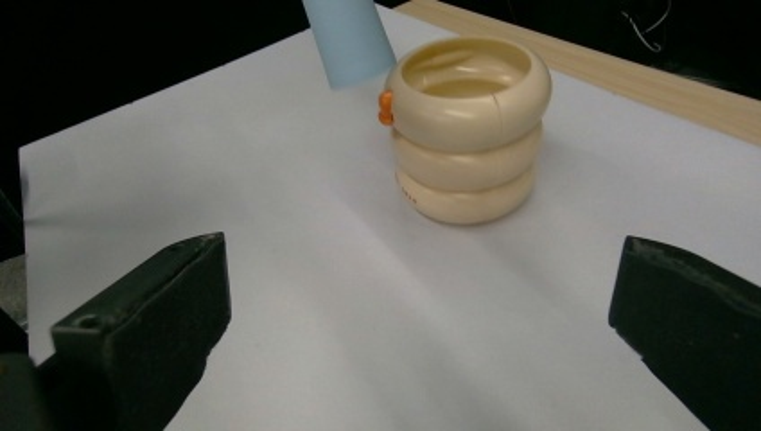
How much distance separates the camera from the cup?
(a) 33.4 in (b) 16.8 in (c) 8.4 in (d) 66.3 in
=> (c) 8.4 in
How wide is the cup where the fingers would close on it?
(a) 1.0 in (b) 4.0 in (c) 2.0 in (d) 0.5 in
=> (b) 4.0 in
